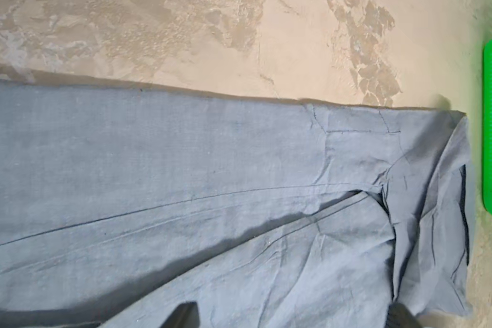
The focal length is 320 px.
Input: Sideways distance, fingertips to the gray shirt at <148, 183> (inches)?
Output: Something like 4.1 in to the left.
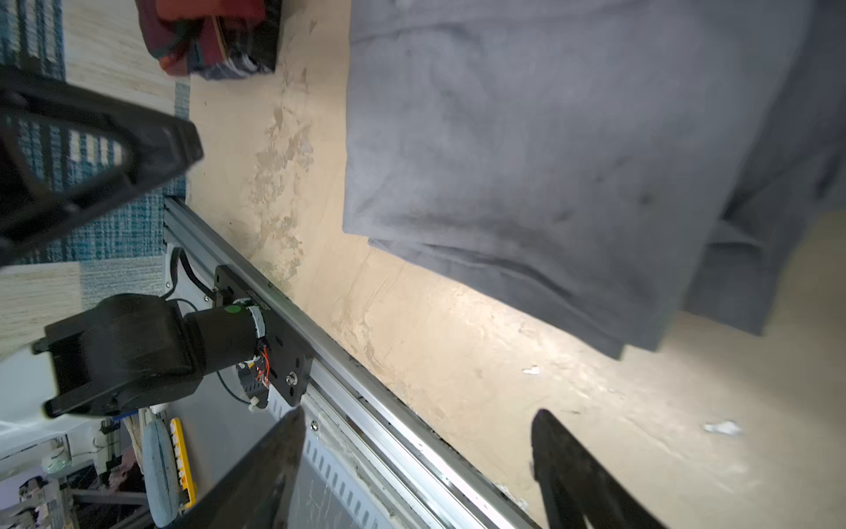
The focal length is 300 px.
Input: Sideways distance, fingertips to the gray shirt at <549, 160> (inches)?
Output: Something like 2.3 in to the right.
